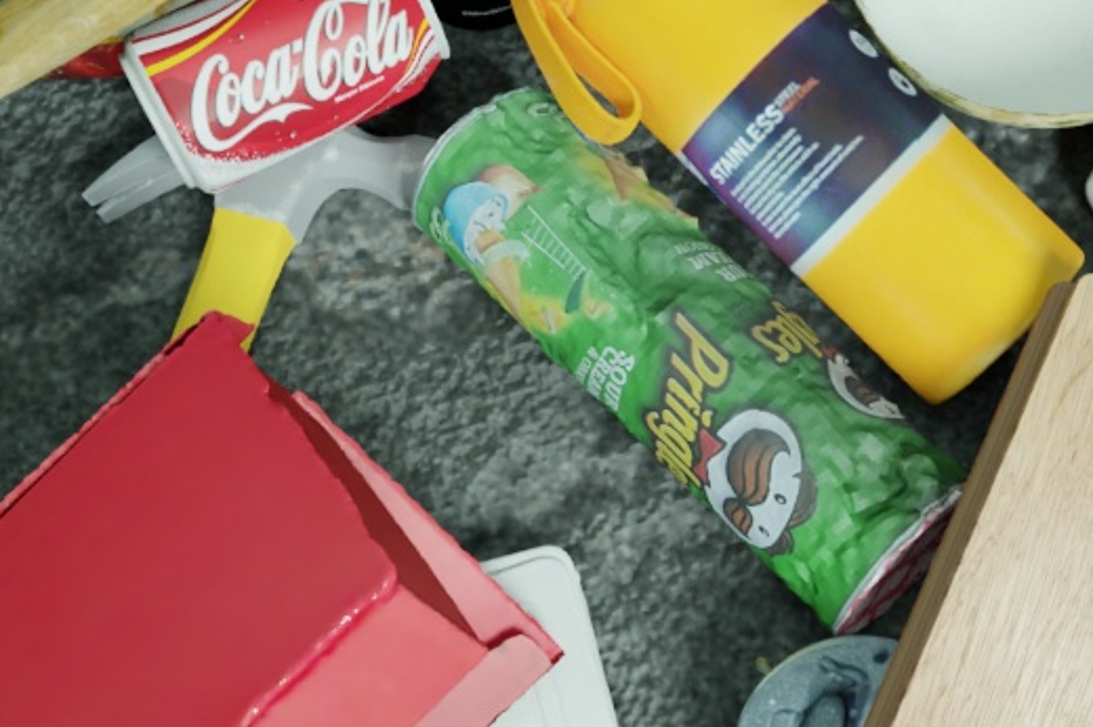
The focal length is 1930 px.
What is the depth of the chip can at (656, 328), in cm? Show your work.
Opposite edges: (455, 123), (920, 571)
Physical span across the view ≈ 22.6 cm
Span in pixels = sqrt((920 - 455)^2 + (571 - 123)^2) = 646 px
Distance = focal length * physical span / span in pixels = 1930 * 22.6 / 646 = 67.5 cm
